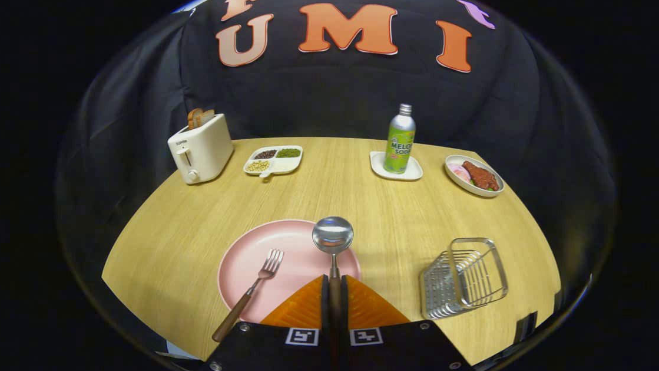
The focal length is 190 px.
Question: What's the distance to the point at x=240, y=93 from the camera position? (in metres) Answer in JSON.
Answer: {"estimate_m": 0.668}

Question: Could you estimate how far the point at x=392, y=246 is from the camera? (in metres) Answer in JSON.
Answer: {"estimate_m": 0.278}

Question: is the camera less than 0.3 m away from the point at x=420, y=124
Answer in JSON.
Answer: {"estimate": false}

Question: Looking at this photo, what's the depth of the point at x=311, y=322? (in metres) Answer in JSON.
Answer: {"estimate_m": 0.073}

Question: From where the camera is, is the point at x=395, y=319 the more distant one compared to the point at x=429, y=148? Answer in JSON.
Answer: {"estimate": false}

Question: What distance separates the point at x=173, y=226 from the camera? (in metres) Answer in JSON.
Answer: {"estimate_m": 0.304}

